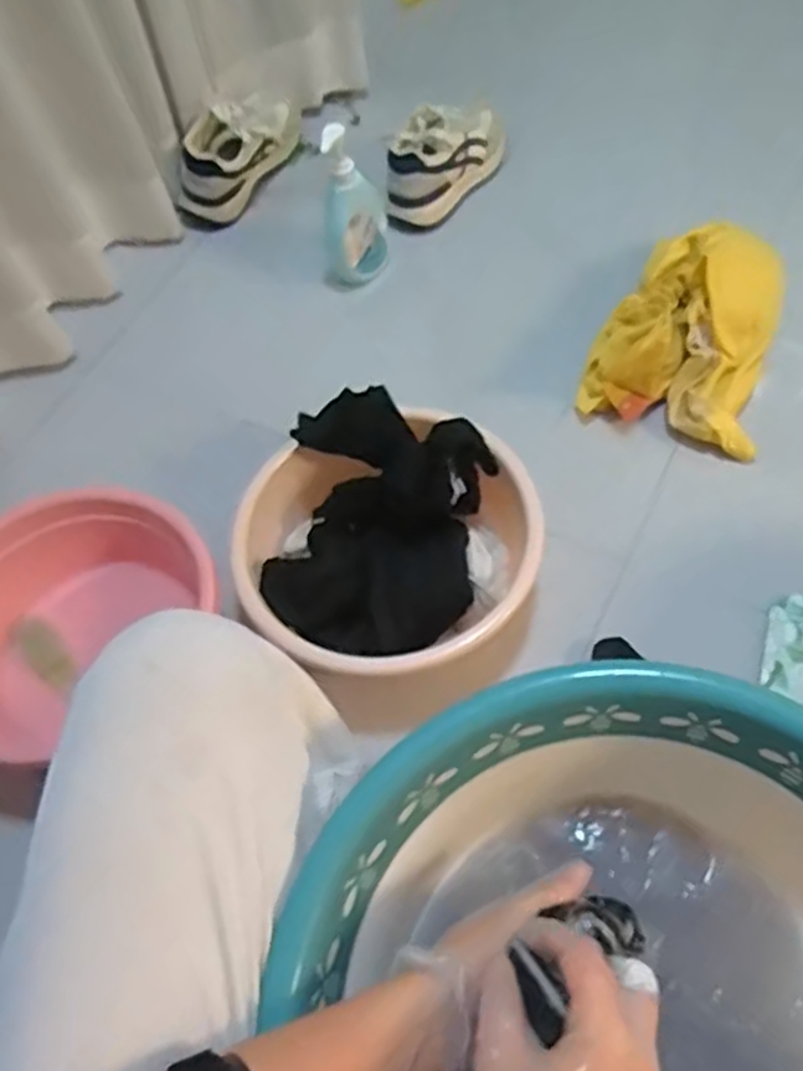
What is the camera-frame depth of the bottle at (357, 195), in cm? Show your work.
Edges: (342, 124), (349, 287)
Actual span across the line of sight ≈ 21.9 cm
Span in the image = √((349 − 342)² + (287 − 124)²) = 163 px
Focal length ≈ 810 px
Distance from the camera = focal length × actual span ÷ span in the image = 810 × 21.9 ÷ 163 = 108.8 cm
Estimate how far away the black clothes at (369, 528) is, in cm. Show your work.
Edges: (383, 386), (327, 650)
Actual span across the line of sight ≈ 28.5 cm
Span in the image = √((383 − 327)² + (650 − 386)²) = 270 px
Distance from the camera = focal length × actual span ÷ span in the image = 810 × 28.5 ÷ 270 = 85.5 cm
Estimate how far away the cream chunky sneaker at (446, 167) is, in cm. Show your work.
Edges: (427, 104), (427, 230)
Actual span across the line of sight ≈ 18.9 cm
Span in the image = 230 − 104 = 126 px
Distance from the camera = focal length × actual span ÷ span in the image = 810 × 18.9 ÷ 126 = 121.5 cm
